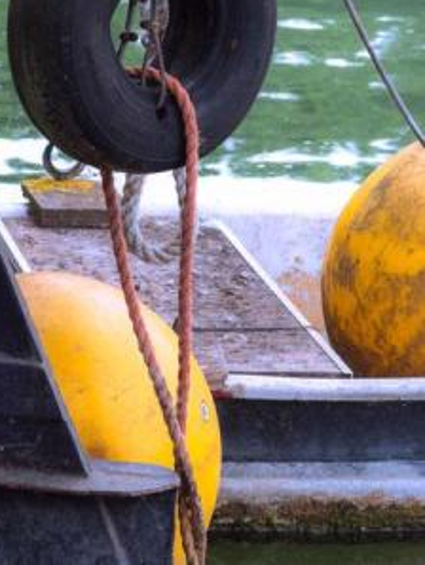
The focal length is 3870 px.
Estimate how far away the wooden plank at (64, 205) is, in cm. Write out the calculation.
Endpoints: (23, 197), (104, 198)
True size ≈ 18.7 cm
Size in the image = sqrt((104 - 23)^2 + (198 - 197)^2) = 81 px
Depth = focal length * true size / size in the image = 3870 * 18.7 / 81 = 893.4 cm
